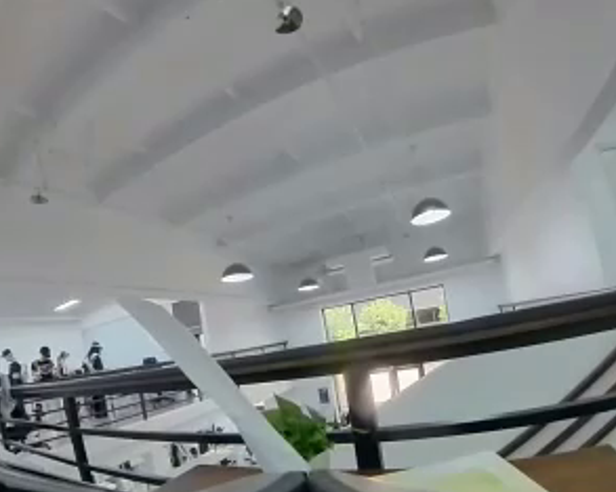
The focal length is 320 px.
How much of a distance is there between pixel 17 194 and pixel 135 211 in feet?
5.694

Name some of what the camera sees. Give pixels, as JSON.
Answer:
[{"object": "narrow white band", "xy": [211, 383]}]

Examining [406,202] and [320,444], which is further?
[406,202]

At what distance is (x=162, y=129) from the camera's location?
3580 millimetres

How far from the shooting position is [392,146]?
4447mm

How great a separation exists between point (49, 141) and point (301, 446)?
429.5 centimetres

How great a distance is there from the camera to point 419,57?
3.271 meters

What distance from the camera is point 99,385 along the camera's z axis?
1.045m

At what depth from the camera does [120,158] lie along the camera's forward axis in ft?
12.311

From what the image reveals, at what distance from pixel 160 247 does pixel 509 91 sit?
17.935ft

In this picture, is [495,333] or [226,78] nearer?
[495,333]

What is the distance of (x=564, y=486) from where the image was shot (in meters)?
0.331

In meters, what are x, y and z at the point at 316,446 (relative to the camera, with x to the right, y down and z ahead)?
(0.016, 0.353, 0.489)

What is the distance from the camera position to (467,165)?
16.008 ft

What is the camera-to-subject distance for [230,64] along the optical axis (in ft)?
10.062

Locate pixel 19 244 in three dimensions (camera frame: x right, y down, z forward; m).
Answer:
(-3.994, -0.216, 3.591)

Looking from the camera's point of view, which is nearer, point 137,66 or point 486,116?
point 137,66

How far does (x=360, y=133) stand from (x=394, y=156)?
2.374 ft
